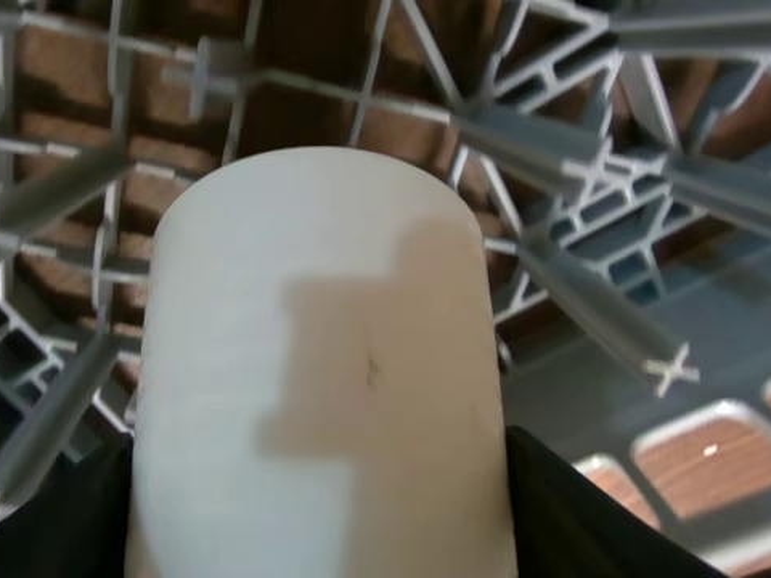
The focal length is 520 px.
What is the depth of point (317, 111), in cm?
17.4
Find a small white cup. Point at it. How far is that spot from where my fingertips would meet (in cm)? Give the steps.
Where the fingertips would meet: pixel (307, 478), depth ≈ 9.5 cm
Small white cup: pixel (322, 370), depth ≈ 7.0 cm
Forward = object depth − fingertip depth = 7.0 − 9.5 = -2.5 cm
Right of the fingertips ≈ 0.2 cm
Down from the fingertips ≈ -2.4 cm
Straight-line distance = √(forward² + right² + down²) = √((-2.5)² + 0.2² + (-2.4)²) = 3.5 cm
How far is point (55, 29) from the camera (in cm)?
15.4
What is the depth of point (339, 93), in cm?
17.0
